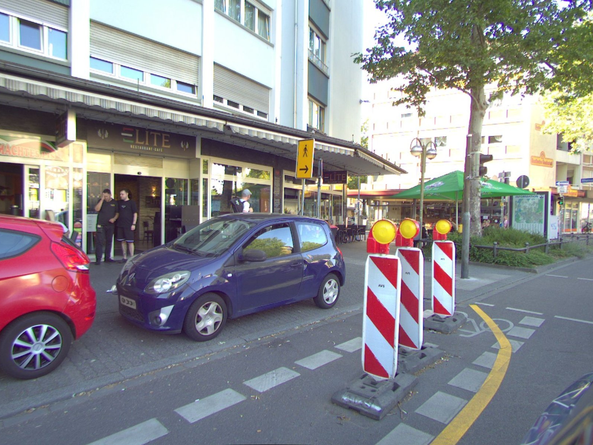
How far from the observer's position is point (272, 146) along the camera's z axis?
1230 centimetres

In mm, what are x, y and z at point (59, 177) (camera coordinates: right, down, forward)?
(-5471, -999, 8083)

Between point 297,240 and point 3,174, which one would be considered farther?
point 3,174

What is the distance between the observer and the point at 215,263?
4413 millimetres

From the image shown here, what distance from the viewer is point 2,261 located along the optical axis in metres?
3.00

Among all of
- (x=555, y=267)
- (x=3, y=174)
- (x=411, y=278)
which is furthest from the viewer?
(x=3, y=174)

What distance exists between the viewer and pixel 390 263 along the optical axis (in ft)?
36.0

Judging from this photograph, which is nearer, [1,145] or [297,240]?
[297,240]

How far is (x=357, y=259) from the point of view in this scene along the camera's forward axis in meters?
11.6

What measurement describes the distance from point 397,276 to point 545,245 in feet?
23.9

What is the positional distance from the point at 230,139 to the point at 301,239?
6544 millimetres

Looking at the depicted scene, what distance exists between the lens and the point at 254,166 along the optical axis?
12776 millimetres

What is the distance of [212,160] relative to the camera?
36.3ft

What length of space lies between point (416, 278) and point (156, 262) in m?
6.43

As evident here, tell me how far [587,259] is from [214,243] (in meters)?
13.4

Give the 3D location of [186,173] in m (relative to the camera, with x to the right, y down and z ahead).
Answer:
(-3.44, -1.46, 11.22)

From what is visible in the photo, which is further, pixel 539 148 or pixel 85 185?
pixel 539 148

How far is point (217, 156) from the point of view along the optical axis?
11.2 m

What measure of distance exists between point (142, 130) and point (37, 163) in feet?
8.55

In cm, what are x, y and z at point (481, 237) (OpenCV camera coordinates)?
(575, 46, 1197)

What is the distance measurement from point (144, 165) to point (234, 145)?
2956 millimetres

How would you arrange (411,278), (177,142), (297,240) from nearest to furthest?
(297,240) → (411,278) → (177,142)

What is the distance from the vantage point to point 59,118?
7510mm
